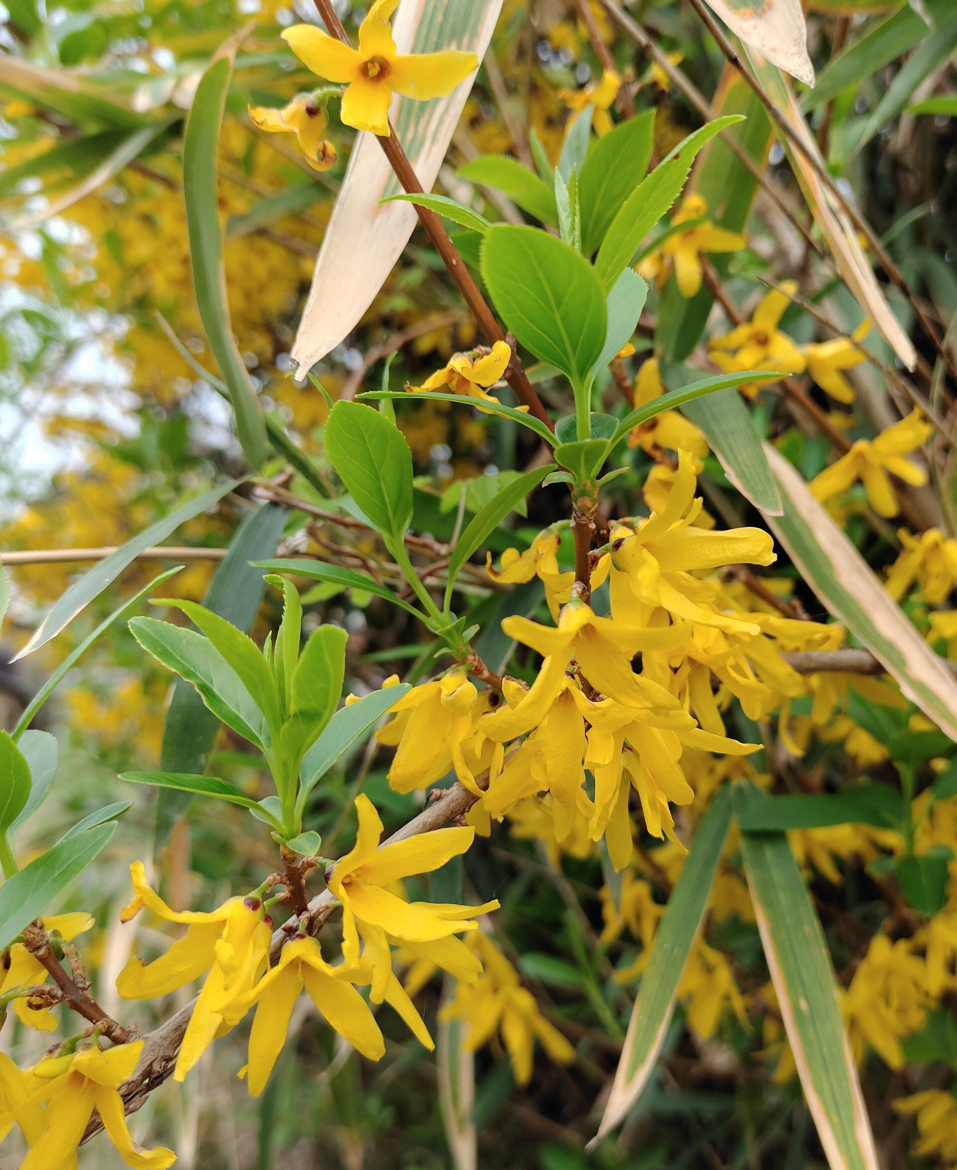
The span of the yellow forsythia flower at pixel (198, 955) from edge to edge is 2.7 cm.
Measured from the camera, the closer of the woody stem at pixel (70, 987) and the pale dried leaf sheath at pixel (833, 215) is the woody stem.
